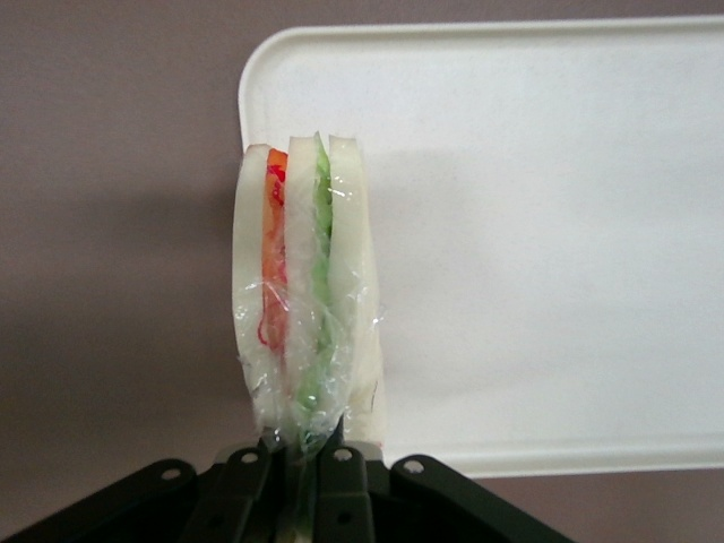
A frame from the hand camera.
The depth of point [302, 157] is 13.8 cm.
Comparing point [545, 446] and point [432, 170], the more distant object is point [545, 446].
The distance between the lens and point [462, 287] is 26.4 cm.
distance from point [302, 157] to point [545, 446] is roughly 26.3 cm
The segment joining point [258, 184] and point [310, 189] has a length of 1.8 cm.
Ranking point [243, 101] and point [258, 184] by depth, the farther comes out as point [243, 101].
